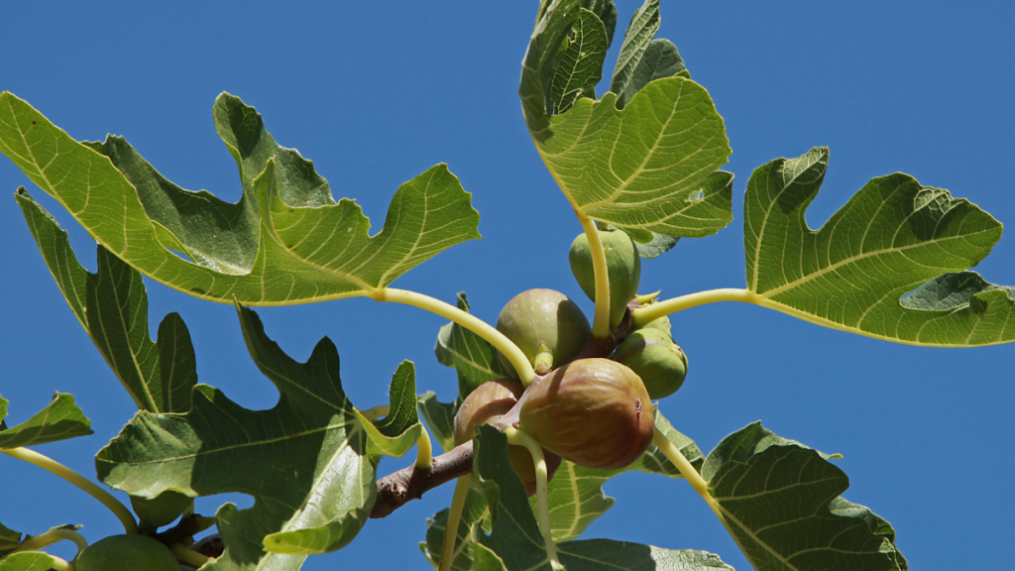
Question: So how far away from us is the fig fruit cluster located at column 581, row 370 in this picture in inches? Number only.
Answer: 15.4

